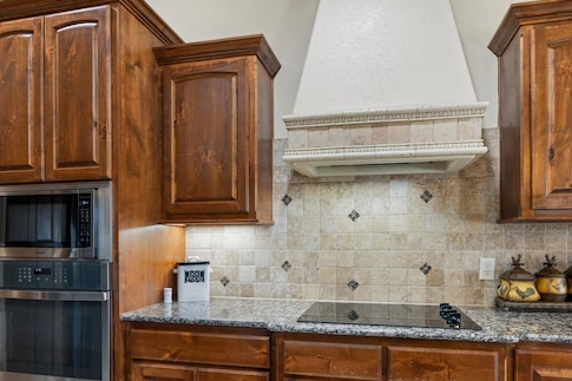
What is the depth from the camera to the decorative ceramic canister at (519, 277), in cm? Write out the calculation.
Edges: (518, 254), (518, 302)
Real size across the line of sight ≈ 24.6 cm
Size in the image = 302 - 254 = 48 px
Focal length ≈ 400 px
Depth = focal length × real size / size in the image = 400 × 24.6 / 48 = 205.0 cm
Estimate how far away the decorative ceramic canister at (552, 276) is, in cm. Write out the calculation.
Edges: (546, 254), (554, 302)
Real size across the line of sight ≈ 25.2 cm
Size in the image = √((554 - 546)² + (302 - 254)²) = 49 px
Depth = focal length × real size / size in the image = 400 × 25.2 / 49 = 205.7 cm
